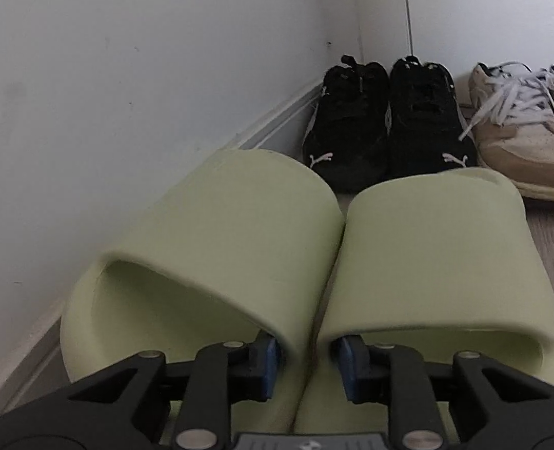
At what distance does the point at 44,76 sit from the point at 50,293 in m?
0.120

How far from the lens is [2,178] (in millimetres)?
158

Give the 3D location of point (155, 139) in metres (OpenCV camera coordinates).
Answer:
(-0.086, -0.060, 0.256)

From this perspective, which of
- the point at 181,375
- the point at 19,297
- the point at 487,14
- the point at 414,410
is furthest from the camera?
the point at 487,14

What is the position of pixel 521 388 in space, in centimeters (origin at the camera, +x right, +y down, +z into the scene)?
(5.2, 3.5, 6.4)

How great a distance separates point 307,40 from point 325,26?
7.2cm

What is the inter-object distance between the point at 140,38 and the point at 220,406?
0.244m

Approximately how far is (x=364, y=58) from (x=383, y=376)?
520mm

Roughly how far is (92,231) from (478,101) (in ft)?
1.245

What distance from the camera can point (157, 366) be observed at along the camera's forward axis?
80 millimetres

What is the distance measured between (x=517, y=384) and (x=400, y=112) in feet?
1.104

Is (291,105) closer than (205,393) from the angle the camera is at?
No

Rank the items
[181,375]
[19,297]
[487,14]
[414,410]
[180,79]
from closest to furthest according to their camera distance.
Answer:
[414,410], [181,375], [19,297], [180,79], [487,14]

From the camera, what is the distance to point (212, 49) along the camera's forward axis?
0.298 metres

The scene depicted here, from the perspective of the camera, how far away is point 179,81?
27.1 centimetres

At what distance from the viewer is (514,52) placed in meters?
0.408

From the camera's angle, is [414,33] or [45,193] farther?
[414,33]

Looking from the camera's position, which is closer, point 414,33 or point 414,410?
point 414,410

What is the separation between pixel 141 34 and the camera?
0.229m

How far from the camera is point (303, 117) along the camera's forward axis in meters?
0.434

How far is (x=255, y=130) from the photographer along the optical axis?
1.177 ft

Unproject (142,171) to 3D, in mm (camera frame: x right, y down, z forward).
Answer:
(-92, -37, 248)

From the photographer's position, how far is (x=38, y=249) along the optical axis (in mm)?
181
